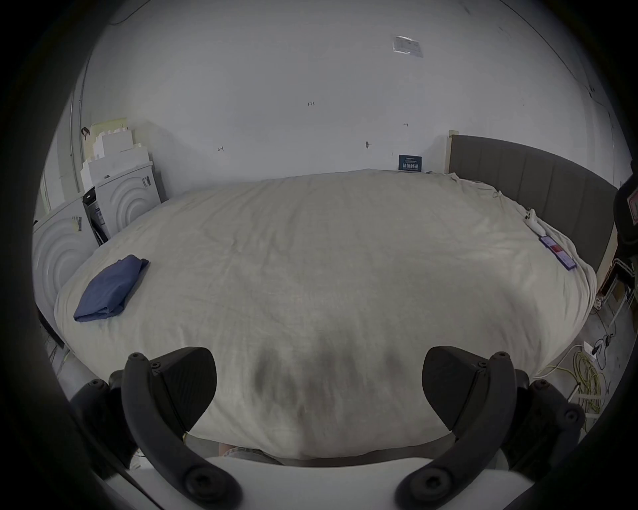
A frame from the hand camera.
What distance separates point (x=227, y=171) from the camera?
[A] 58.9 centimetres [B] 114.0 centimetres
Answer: [B]
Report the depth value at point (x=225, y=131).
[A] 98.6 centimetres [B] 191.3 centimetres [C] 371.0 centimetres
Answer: [A]
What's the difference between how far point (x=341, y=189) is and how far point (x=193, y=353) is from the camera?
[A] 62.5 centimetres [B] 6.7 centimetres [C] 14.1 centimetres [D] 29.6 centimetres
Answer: [A]
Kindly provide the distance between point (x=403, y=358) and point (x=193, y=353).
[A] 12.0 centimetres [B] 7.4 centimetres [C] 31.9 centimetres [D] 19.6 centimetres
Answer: [D]
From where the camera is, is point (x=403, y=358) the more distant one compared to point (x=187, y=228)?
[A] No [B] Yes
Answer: [A]
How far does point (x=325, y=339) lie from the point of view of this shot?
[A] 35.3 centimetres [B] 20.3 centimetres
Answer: [B]
